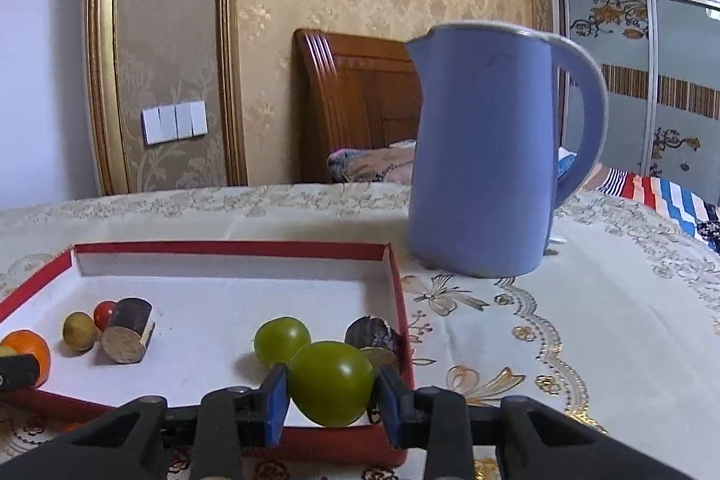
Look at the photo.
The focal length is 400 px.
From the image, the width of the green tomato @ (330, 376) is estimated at 29 millimeters.
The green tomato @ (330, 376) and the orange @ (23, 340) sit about 227 millimeters from each other.
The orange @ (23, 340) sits 211 millimeters from the camera.
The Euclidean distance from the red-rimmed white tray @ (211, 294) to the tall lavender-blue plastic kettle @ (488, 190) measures 257 millimeters.
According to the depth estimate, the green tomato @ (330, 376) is 128 millimeters from the camera.
